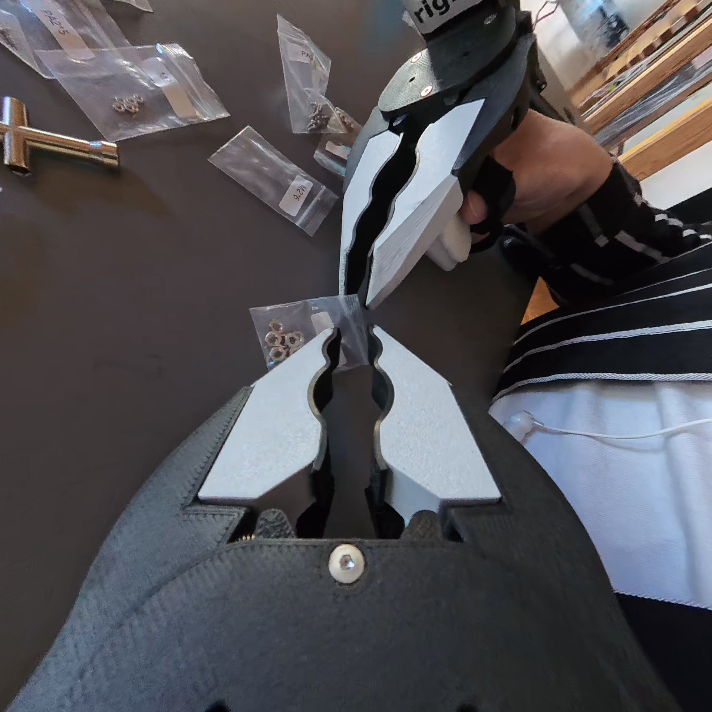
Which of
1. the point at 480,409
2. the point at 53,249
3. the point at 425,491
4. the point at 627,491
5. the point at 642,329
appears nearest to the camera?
the point at 425,491

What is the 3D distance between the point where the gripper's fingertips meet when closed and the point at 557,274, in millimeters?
192

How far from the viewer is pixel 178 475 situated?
0.226 feet

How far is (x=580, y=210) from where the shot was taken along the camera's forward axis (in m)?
0.195

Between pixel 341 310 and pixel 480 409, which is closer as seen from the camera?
pixel 480 409

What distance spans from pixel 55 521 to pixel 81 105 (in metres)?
0.162

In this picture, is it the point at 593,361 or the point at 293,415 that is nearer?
the point at 293,415

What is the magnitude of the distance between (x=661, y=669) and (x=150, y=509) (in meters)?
0.170

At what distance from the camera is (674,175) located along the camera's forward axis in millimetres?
3906

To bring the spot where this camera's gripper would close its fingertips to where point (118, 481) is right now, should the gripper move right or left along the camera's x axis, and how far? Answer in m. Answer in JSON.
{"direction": "left", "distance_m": 0.080}

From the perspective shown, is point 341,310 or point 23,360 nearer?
point 23,360

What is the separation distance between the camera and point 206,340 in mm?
128

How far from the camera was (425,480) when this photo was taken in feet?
0.220

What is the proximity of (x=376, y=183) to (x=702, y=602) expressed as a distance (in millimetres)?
212

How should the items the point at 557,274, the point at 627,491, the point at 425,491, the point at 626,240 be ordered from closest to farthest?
the point at 425,491 → the point at 627,491 → the point at 626,240 → the point at 557,274

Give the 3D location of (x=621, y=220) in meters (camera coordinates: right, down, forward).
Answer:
(0.173, -0.089, 0.195)

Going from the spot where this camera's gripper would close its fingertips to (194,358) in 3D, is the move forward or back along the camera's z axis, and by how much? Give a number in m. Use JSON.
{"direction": "back", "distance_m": 0.029}

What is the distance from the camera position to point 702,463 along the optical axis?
0.124 m

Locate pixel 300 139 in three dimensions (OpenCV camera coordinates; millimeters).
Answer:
(-35, -135, 186)

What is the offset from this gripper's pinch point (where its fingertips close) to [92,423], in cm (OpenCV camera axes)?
(-9.0, 3.7, -5.0)

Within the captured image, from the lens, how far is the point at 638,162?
1.854 metres

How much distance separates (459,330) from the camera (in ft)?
0.716

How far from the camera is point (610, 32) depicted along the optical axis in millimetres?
4678

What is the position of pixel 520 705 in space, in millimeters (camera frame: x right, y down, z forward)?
(20, 44, 37)

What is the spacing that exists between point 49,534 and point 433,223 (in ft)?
0.571

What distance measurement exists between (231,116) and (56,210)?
4.03 inches
